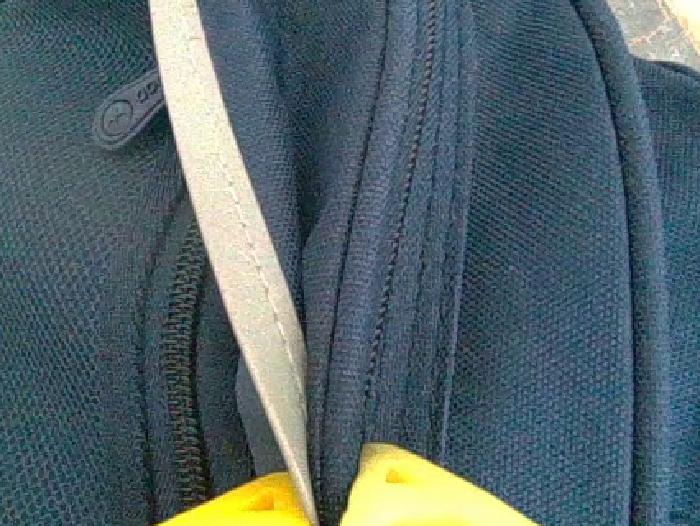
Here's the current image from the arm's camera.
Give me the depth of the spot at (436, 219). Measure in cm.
10.0 centimetres
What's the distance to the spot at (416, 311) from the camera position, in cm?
9.6 centimetres
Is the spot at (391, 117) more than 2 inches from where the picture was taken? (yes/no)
Yes
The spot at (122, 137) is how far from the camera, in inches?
4.8 inches
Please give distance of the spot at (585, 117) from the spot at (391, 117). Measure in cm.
4.6 centimetres
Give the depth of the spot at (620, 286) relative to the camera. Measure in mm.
109 millimetres
